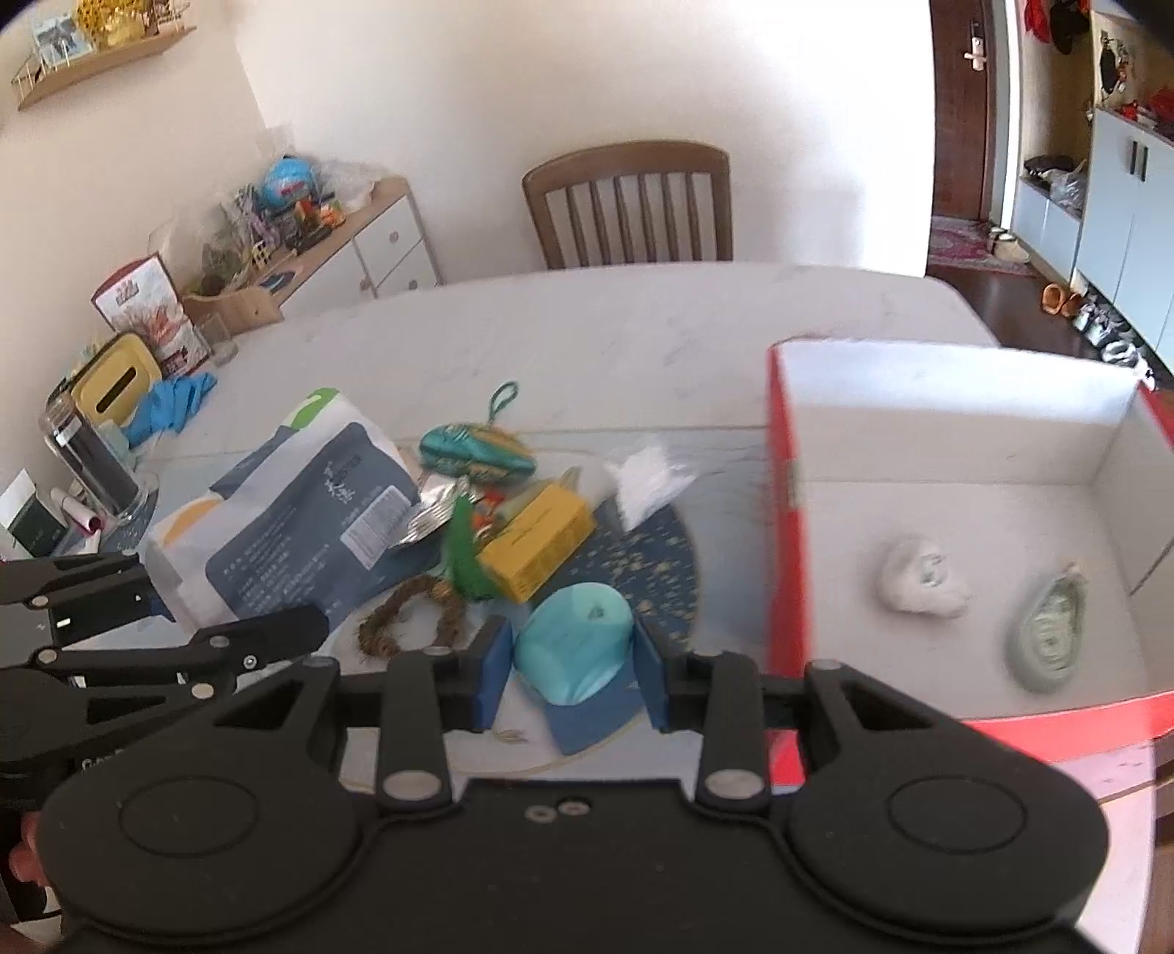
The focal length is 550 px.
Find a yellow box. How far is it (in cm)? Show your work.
Position in the image: (552, 528)
Endpoints: (496, 583), (581, 497)
Apparent size = √((581 − 496)² + (583 − 497)²) = 121 px
Real size ≈ 7.5 cm
Distance from the camera = focal length × real size / apparent size = 550 × 7.5 / 121 = 34.1 cm
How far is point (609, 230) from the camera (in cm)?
117.2
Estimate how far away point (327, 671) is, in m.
0.086
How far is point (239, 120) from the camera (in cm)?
94.3
